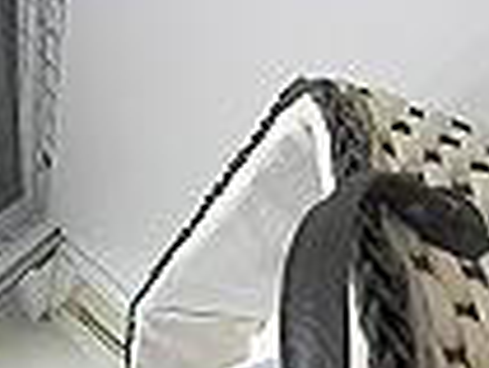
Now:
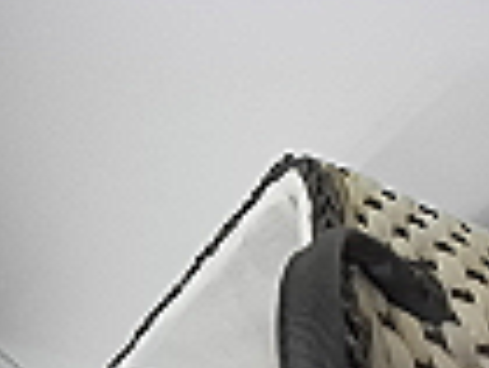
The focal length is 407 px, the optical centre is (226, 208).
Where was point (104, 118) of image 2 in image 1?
[200, 17]
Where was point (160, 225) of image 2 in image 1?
[243, 115]
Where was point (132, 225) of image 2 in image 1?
[218, 117]
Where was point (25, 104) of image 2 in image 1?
[127, 11]
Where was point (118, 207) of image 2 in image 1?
[206, 101]
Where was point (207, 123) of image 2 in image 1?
[293, 13]
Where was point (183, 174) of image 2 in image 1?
[268, 64]
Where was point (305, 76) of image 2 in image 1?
out of view
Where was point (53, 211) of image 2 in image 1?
[146, 111]
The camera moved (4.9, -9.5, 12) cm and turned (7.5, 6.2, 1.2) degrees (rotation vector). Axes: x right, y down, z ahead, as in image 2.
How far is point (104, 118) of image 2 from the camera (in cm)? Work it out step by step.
Same point in image 1: (200, 17)
Lens distortion: small
With the camera's turn undone = (200, 17) rotated by (-7.5, -6.2, -1.2) degrees = (154, 78)
Parallax in x = 154 − 104 = 50 px
Pixels from centre = 154 − 226 = -72 px
Depth = (focal length × move right − pixels from centre × move ahead) / parallax = (407 × 4.9 − (-72) × 12) / 50 = (1994.3 − (-864)) / 50 = 2858.3 / 50 = 57.2 cm
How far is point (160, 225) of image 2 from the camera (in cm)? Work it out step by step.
Same point in image 1: (243, 115)
Lens distortion: small
With the camera's turn undone = (243, 115) rotated by (-7.5, -6.2, -1.2) degrees = (198, 170)
Parallax in y = 170 − 225 = -55 px
Pixels from centre = 170 − 208 = -38 px
Depth = (focal length × move down − pixels from centre × move ahead) / parallax = (407 × (-9.5) − (-38) × 12) / (-55) = (-3866.5 − (-456)) / (-55) = -3410.5 / (-55) = 62.0 cm
